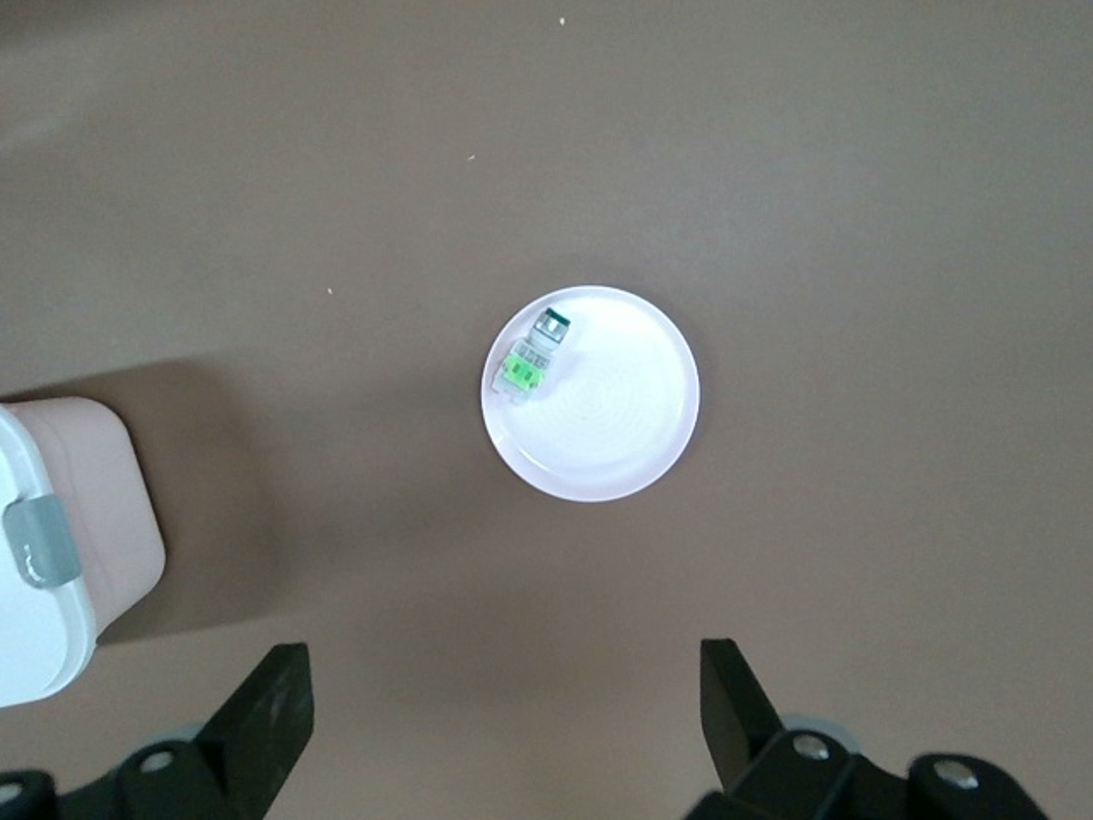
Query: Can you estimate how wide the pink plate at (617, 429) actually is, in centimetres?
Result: approximately 18.5 cm
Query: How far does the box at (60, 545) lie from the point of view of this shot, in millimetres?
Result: approximately 468 mm
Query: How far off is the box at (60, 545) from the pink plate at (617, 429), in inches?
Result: approximately 17.0 in
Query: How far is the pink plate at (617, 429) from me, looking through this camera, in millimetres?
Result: approximately 579 mm
